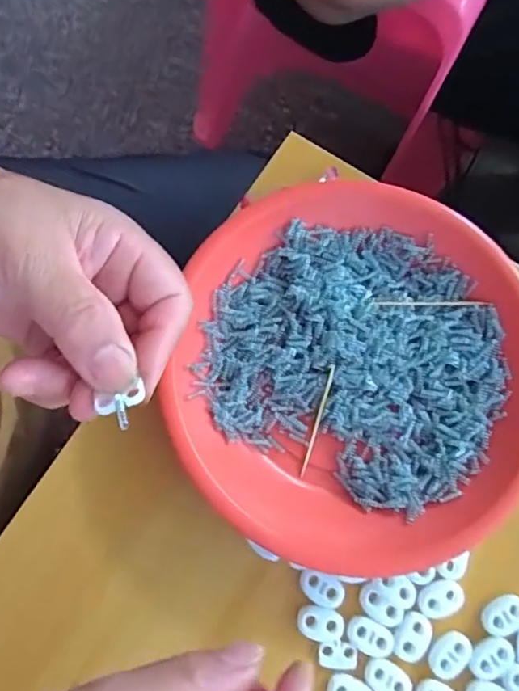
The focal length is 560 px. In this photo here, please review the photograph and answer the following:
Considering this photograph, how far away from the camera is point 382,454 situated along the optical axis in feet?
0.977

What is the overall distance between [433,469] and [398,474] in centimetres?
1.8

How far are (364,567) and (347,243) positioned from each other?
164 mm

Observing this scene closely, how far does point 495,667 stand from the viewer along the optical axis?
0.286 m

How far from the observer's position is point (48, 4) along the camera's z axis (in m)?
0.991

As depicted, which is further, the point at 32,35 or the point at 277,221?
the point at 32,35

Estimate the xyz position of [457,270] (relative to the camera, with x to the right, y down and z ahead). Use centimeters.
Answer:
(10.7, -4.2, 31.1)

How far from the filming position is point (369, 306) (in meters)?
0.306

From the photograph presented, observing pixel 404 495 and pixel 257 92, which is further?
pixel 257 92

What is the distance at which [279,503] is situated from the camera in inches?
11.03

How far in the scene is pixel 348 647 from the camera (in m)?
0.285

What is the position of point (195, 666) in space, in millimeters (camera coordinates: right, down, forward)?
(-24, 114, 207)

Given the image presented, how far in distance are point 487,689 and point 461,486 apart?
94 mm

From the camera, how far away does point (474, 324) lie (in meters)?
0.307

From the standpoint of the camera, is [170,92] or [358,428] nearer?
[358,428]

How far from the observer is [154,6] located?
0.964 metres

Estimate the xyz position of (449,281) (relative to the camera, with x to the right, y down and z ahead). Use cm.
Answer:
(10.3, -3.6, 31.3)

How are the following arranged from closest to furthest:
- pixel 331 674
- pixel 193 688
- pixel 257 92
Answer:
pixel 193 688
pixel 331 674
pixel 257 92

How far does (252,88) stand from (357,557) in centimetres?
86.6

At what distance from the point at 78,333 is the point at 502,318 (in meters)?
0.222

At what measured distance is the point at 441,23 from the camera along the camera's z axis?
0.428m

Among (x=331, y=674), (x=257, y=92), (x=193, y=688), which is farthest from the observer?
(x=257, y=92)

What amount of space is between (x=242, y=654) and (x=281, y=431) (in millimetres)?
111
